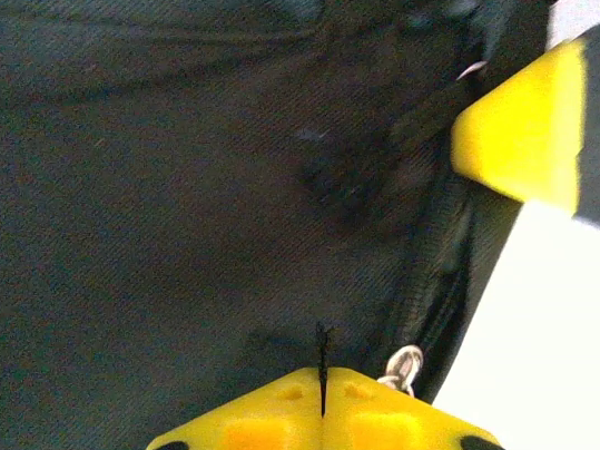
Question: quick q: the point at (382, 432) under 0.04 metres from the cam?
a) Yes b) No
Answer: b)

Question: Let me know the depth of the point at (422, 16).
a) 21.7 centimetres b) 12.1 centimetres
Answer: b)

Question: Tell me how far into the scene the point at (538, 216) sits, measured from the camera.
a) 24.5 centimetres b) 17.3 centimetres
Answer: b)

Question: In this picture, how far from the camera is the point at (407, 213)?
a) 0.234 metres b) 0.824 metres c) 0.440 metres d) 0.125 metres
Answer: d)

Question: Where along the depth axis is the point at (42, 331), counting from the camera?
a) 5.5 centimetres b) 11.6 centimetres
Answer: b)

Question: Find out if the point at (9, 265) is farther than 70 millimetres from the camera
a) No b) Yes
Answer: b)

